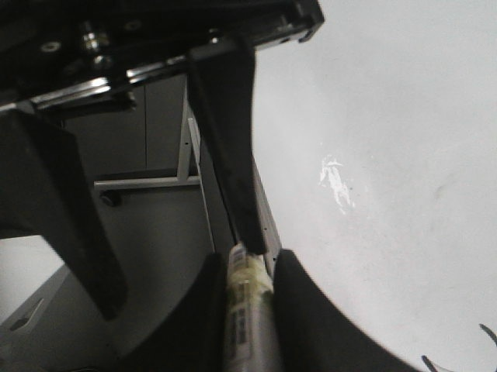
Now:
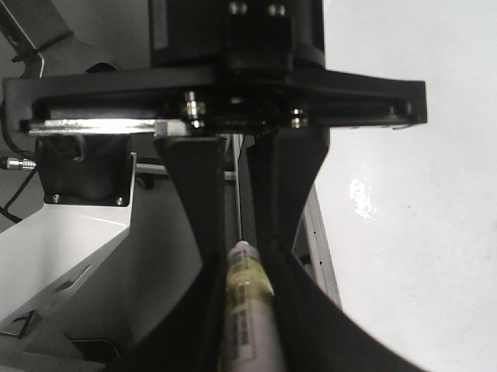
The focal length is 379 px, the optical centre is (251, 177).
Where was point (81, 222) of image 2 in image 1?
[25, 255]
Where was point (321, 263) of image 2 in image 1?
[275, 259]
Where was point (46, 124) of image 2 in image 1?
moved
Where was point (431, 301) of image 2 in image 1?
[383, 282]
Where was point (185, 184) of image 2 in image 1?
moved
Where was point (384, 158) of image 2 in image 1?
[325, 144]
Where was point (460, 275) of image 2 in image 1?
[408, 251]
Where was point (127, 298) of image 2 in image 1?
[109, 321]
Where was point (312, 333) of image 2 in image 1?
on the gripper
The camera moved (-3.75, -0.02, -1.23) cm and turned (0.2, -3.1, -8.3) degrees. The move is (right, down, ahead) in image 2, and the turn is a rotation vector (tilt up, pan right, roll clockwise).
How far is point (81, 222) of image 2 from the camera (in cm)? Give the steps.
Same point in image 1: (25, 255)
Lens distortion: small
Corrected for the turn = (25, 255) rotated by (-0.2, 3.1, 8.3) degrees = (43, 223)
Shift in x = 43 - 81 = -38 px
Pixels from centre = 43 - 251 = -208 px
Depth = (focal length * move right - pixels from centre * move ahead) / shift = (379 * (-3.75) - (-208) * (-1.23)) / (-38) = (-1421.25 - 255.84) / (-38) = -1677.09 / (-38) = 44.1 cm
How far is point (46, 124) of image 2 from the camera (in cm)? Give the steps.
Same point in image 1: it moved, so can't triangulate
Depth ≈ 12.3 cm
